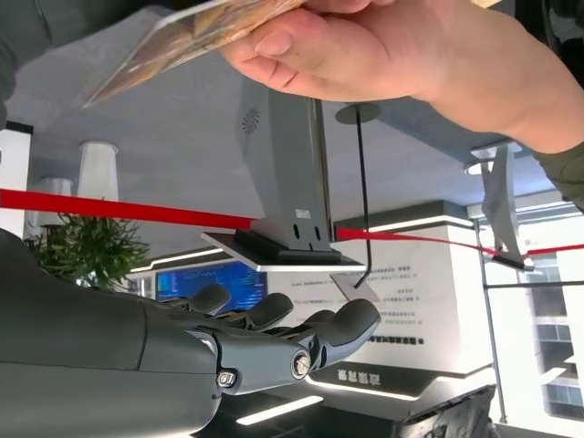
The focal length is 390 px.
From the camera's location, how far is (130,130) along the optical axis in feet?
8.16

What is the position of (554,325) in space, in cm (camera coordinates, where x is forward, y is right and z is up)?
(508.3, 322.9, -131.9)

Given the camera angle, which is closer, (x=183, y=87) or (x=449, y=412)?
(x=183, y=87)

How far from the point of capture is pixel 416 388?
4.97 meters

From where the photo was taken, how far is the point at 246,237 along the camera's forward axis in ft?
4.22

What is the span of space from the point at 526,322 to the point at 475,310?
2.293 ft

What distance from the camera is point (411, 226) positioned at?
211.60 inches

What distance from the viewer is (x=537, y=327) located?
16.972 ft

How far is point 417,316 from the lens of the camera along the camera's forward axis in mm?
5075

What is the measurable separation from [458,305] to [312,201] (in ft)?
13.57

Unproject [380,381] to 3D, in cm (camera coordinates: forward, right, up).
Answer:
(524.3, 115.9, -214.9)

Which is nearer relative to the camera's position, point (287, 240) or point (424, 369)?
point (287, 240)

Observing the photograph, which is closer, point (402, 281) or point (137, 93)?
point (137, 93)

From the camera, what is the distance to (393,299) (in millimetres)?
5297

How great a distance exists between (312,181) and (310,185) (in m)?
0.02

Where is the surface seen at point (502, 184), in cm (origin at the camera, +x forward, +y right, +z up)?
(321.2, 163.9, 26.7)

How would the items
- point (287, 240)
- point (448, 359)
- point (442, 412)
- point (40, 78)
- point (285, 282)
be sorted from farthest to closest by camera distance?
point (285, 282) > point (448, 359) > point (442, 412) > point (40, 78) > point (287, 240)

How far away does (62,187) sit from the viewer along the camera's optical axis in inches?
127.41

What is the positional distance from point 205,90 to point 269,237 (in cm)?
120.1

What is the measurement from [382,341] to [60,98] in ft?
15.32

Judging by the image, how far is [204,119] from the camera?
2.41 metres

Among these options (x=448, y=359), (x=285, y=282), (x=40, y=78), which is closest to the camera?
(x=40, y=78)

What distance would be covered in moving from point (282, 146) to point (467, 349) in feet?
14.57
